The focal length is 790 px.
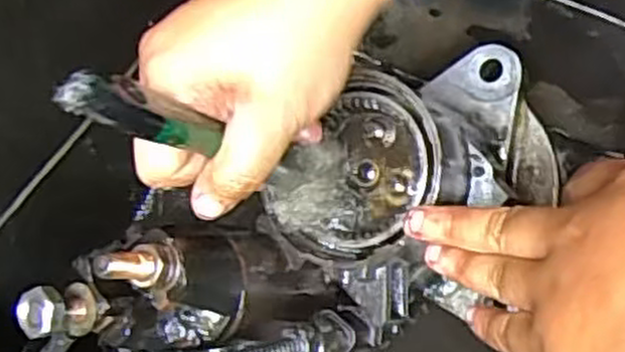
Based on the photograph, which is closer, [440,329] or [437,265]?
[437,265]

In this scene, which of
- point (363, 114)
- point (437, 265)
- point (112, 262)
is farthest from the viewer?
point (363, 114)

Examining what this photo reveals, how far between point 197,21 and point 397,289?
15.5 cm

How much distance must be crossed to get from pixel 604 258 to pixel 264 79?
0.428 ft

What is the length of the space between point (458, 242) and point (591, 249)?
0.261 ft

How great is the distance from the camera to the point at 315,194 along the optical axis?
35.1 centimetres

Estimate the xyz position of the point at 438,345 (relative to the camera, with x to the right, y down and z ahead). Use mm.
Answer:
(69, 92, 431)

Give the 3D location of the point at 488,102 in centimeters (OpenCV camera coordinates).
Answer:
(9.5, -4.0, 43.0)

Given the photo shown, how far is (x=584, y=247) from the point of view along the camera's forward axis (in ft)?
0.807

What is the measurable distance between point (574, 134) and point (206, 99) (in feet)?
1.041

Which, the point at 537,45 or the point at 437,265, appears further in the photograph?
the point at 537,45

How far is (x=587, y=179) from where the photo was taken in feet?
0.921

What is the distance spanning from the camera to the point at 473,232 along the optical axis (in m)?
0.308

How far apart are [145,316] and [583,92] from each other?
0.315 meters

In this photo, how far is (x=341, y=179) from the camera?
36.0cm

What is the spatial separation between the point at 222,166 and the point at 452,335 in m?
0.199

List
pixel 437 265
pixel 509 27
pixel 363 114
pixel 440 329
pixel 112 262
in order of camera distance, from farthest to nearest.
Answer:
pixel 509 27 > pixel 440 329 > pixel 363 114 > pixel 437 265 > pixel 112 262

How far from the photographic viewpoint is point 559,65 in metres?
0.486

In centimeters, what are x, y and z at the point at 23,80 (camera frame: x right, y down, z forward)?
(-15.9, -5.2, 43.1)

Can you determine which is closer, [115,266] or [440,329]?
[115,266]

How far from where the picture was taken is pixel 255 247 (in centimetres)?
36.1

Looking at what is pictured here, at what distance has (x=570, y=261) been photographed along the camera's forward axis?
0.249 metres

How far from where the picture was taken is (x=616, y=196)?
0.248m
